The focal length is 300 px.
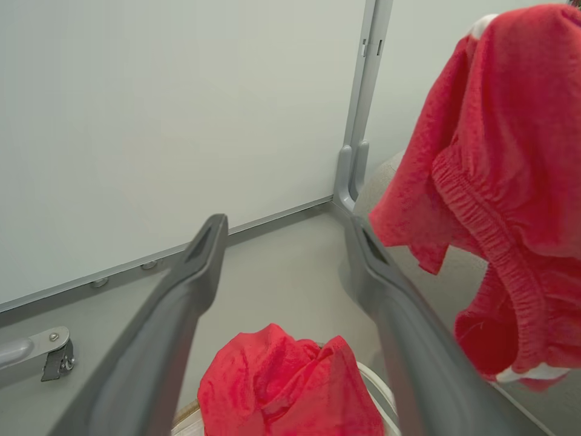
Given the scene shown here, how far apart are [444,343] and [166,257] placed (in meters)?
0.77

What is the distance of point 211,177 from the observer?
25.05 inches

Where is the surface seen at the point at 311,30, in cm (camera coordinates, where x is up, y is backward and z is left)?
(38.2, -58.3, -4.4)

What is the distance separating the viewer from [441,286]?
0.47 m

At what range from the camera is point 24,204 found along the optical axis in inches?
18.10

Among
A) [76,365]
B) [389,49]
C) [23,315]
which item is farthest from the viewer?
[389,49]

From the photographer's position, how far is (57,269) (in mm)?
550

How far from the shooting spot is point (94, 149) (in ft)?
1.56

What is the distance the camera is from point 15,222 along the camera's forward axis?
1.529ft

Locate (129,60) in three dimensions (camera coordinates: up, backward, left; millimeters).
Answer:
(247, -438, 252)

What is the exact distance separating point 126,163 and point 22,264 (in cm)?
26.8

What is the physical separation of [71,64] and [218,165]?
30.4 centimetres

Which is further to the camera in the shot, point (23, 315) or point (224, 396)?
point (23, 315)

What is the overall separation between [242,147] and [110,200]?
11.22 inches

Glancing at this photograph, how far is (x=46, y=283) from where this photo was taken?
0.55 meters

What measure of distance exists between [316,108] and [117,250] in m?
0.55

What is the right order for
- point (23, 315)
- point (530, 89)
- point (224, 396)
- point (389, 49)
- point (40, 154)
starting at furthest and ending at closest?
point (389, 49) > point (23, 315) > point (40, 154) > point (224, 396) > point (530, 89)

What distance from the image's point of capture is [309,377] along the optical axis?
15.46 inches

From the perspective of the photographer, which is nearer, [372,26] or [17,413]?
[17,413]

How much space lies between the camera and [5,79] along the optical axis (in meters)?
0.36

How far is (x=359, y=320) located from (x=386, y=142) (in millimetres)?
546

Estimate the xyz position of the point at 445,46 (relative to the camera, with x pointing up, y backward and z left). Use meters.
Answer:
(0.485, -0.820, -0.440)

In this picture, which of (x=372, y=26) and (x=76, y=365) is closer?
(x=76, y=365)
